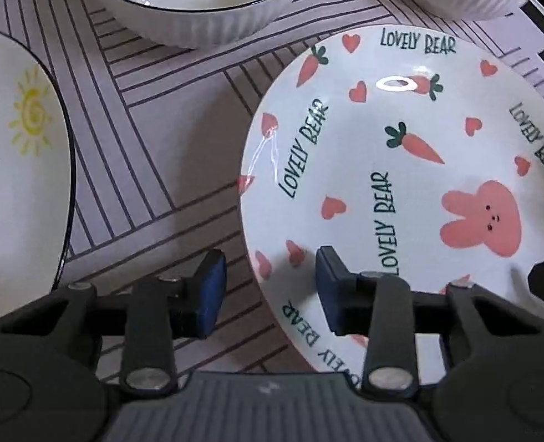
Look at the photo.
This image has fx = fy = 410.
From the camera, how far is the point at (469, 356)? I need it in millimetres. Number only. 66
Estimate how far from the lens the point at (102, 440) is. I need it in millimetres. Number only. 48
How far is the point at (521, 262) from me, looking through this camera? I need it in millimetres. Number only. 184
From the camera, how far is the point at (260, 174)? I need it in millimetres. Number only. 163
In the actual world, the point at (109, 61) is how far from the point at (102, 440)? I need it in millimetres. Number only. 204
